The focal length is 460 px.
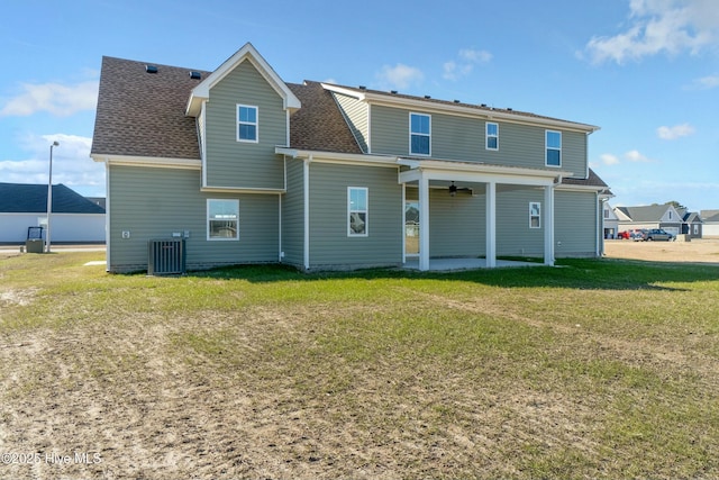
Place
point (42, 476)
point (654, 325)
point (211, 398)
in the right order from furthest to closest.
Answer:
point (654, 325), point (211, 398), point (42, 476)

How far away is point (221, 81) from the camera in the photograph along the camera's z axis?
1407 cm

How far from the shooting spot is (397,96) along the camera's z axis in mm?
16719

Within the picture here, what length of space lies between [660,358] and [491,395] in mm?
2647

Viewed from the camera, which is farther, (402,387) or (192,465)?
(402,387)

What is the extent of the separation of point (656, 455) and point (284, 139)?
43.6 ft

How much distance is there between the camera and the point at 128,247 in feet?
45.1

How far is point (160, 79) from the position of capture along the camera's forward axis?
57.5 ft

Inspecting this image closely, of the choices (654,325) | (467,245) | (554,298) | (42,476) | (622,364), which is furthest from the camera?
(467,245)

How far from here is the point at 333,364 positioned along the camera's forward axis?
5180mm

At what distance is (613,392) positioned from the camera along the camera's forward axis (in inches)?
173

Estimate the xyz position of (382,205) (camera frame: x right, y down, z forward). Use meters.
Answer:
(0.72, -1.09, 14.42)

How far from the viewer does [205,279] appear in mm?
12195

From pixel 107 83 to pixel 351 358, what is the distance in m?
15.7

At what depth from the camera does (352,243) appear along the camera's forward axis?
14.0 metres

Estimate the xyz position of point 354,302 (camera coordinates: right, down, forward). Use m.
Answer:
(-0.10, 1.20, 8.77)

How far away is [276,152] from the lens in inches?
571

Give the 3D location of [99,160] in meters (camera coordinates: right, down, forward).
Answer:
(-7.49, -2.30, 13.21)

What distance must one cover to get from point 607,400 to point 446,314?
3.66m

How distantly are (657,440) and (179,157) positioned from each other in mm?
13701

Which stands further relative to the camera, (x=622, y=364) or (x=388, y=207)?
(x=388, y=207)

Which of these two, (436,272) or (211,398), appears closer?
(211,398)

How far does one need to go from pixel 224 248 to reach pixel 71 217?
31.7 meters
